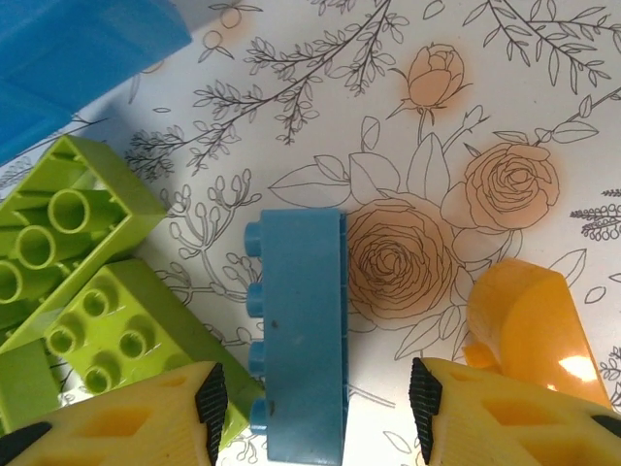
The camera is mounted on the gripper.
Judging by eye, point (363, 105) is 11.6 cm from the camera.
The real-world distance between point (363, 105) and point (361, 413) is approximately 9.8 cm.
The range from the camera to point (110, 290) is 11.1 cm.
Along the viewing axis, point (361, 413) lies beyond point (252, 291) by 2.6 cm.
Judging by eye, point (402, 155) is 11.6 cm from the camera.
The distance of point (567, 141) from point (402, 155) is about 4.7 cm.
The direct distance between point (252, 291) and point (110, 290) works out to 4.7 cm.
The estimated depth of point (219, 348) from the camera is 12.5 cm.
